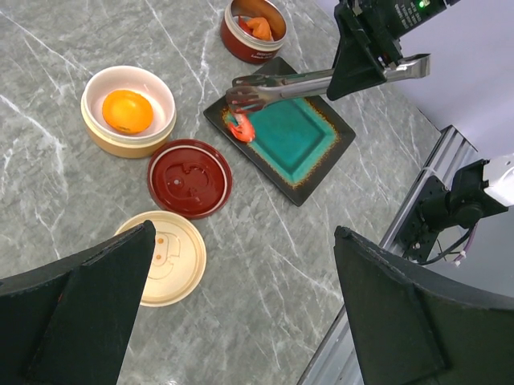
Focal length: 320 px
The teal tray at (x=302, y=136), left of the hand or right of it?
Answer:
right
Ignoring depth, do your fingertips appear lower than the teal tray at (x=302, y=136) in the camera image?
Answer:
yes
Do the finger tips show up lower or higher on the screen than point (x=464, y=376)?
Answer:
higher
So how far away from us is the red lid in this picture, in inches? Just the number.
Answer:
17.7
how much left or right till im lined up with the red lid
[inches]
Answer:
left by 3.6
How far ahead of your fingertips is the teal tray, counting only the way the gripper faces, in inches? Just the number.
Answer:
13.7
